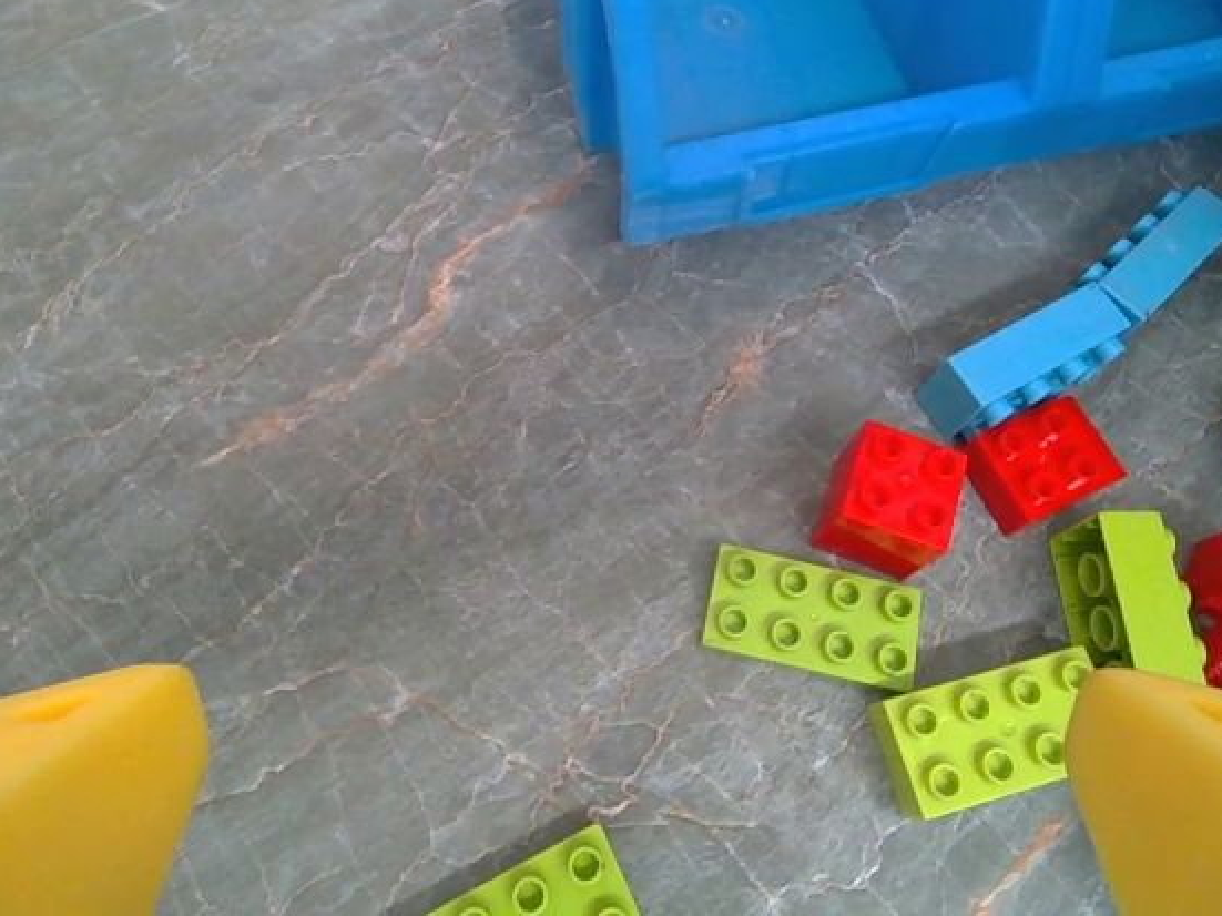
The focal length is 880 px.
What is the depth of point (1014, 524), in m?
0.278
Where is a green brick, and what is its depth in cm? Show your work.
Location: (779, 611)
Edge pixels: (711, 594), (916, 642)
Apparent span = √((916 - 711)² + (642 - 594)²) = 211 px
Physical span ≈ 6.3 cm
Distance from the camera = focal length × physical span / apparent span = 880 × 6.3 / 211 = 26.3 cm
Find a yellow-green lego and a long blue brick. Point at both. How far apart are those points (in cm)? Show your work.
Yellow-green lego: at (1125, 593), depth ≈ 24.8 cm
Long blue brick: at (1065, 340), depth ≈ 28.2 cm
Gap in the image plane ≈ 7.4 cm
Depth gap = 28.2 - 24.8 = 3.4 cm
Total distance = √(gap in the image plane² + depth gap²) = √(7.4² + 3.4²) = 8.1 cm
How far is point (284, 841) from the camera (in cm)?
24.2
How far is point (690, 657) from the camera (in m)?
0.267
